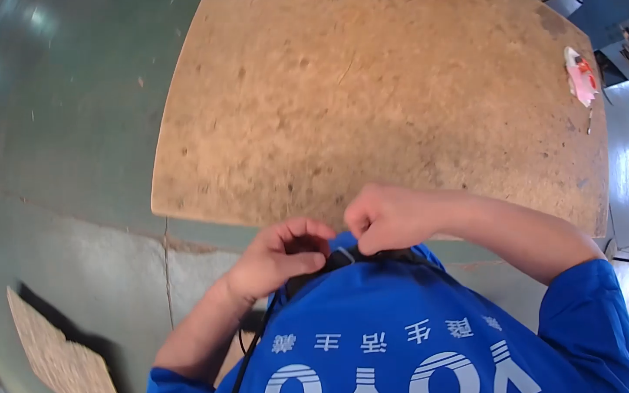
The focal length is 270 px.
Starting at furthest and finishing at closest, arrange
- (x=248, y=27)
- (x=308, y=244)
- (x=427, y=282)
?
(x=248, y=27) → (x=308, y=244) → (x=427, y=282)

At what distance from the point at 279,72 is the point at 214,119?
18.1 centimetres

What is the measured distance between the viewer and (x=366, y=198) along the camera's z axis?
0.280 meters

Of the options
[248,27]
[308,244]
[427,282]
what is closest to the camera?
[427,282]

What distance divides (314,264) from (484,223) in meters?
0.191

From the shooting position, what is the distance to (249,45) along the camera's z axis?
1.822 ft

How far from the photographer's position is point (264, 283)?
289mm

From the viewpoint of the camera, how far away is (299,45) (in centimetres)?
56.0

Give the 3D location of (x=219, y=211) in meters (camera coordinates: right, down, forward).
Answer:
(-0.206, 0.032, 0.555)

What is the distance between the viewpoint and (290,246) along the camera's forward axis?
338 millimetres

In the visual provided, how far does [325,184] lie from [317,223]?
24.8cm

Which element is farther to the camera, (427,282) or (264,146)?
(264,146)

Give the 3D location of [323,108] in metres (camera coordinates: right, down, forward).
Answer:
(0.017, -0.192, 0.563)

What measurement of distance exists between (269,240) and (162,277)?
134.2 cm

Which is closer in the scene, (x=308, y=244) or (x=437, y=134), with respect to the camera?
(x=308, y=244)

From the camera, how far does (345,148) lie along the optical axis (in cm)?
56.3

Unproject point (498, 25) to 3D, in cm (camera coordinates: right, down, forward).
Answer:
(57.9, -55.5, 57.3)

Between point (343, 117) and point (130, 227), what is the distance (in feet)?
4.604

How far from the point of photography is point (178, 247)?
1.281 metres

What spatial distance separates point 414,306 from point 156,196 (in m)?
0.573

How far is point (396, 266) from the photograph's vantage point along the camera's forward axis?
296mm

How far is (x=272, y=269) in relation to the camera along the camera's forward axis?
28.3 centimetres

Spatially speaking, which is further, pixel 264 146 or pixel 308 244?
pixel 264 146
